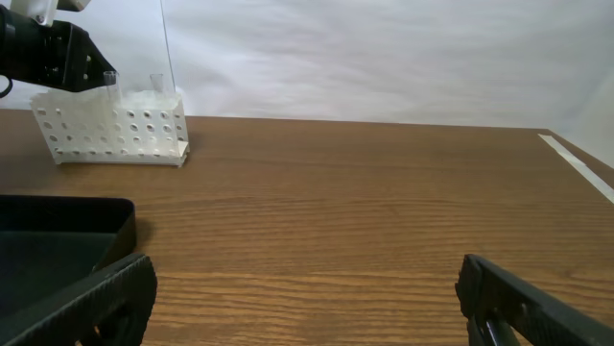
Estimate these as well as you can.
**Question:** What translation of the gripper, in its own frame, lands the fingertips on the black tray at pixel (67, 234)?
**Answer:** The fingertips will meet the black tray at pixel (67, 234) after a gripper-frame move of 0.257 metres to the left, 0.138 metres down and 0.184 metres forward.

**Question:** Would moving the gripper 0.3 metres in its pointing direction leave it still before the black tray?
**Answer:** No.

